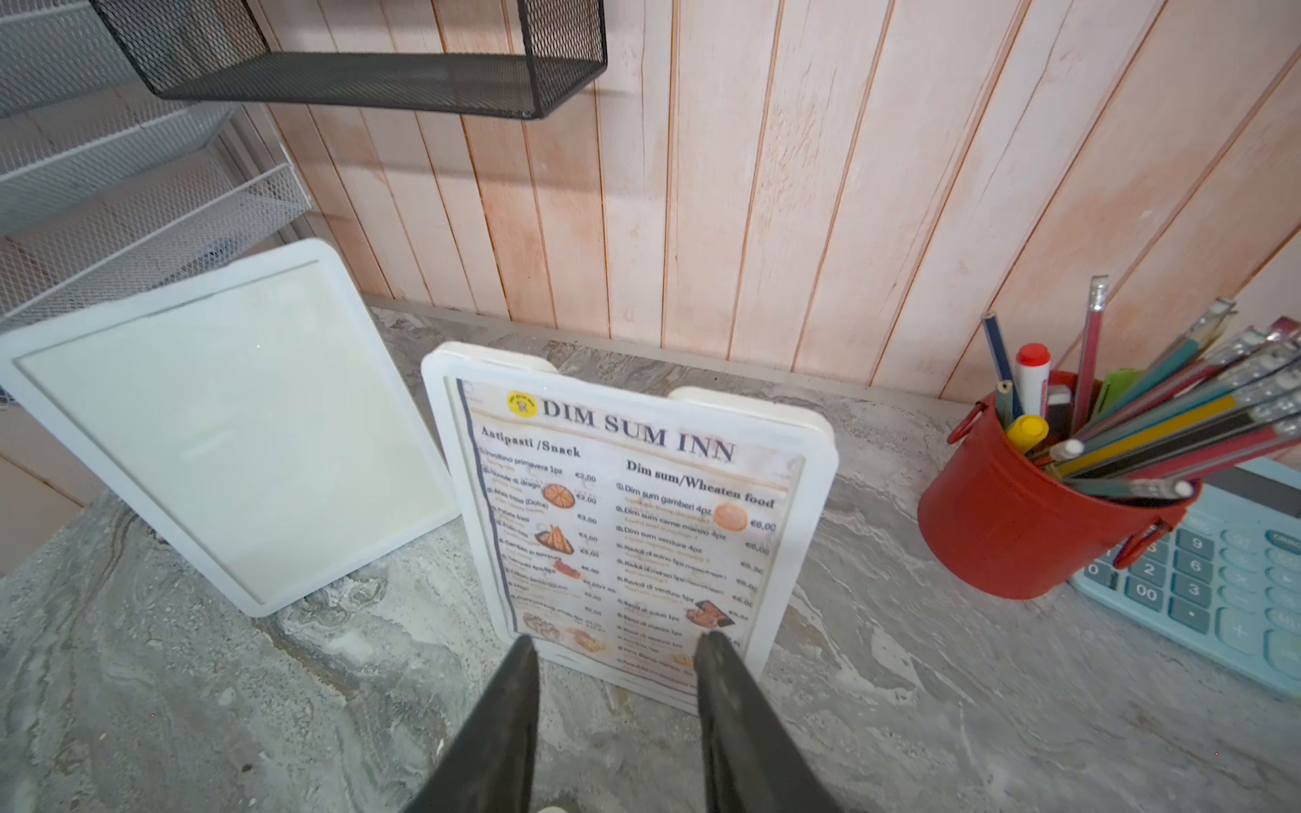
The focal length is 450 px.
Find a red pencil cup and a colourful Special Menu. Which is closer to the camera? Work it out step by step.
Red pencil cup: pixel (1014, 529), depth ~ 27.9 cm
Colourful Special Menu: pixel (630, 506), depth ~ 20.1 cm
Comparison: 20.1 < 27.9
Closer: colourful Special Menu
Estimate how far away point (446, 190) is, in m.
0.480
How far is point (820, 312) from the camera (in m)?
0.446
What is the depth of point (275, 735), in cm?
29.7
